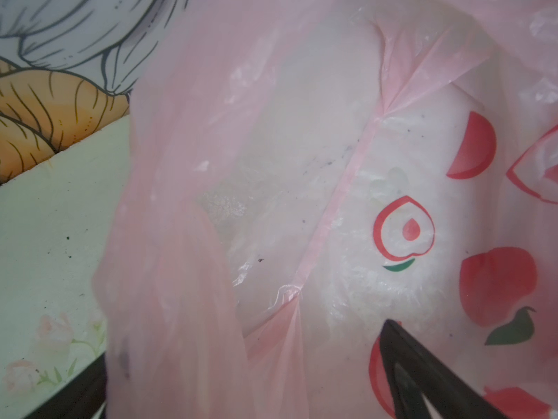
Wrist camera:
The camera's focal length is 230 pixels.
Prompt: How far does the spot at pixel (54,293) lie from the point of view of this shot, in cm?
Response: 18.0 centimetres.

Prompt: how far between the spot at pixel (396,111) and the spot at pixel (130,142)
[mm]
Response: 233 millimetres.

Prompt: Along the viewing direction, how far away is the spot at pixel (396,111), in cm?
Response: 20.9 centimetres.

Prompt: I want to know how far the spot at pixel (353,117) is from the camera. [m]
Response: 0.207 metres.

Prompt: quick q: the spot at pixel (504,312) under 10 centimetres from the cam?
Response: Nope.

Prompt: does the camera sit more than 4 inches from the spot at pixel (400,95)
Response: Yep.

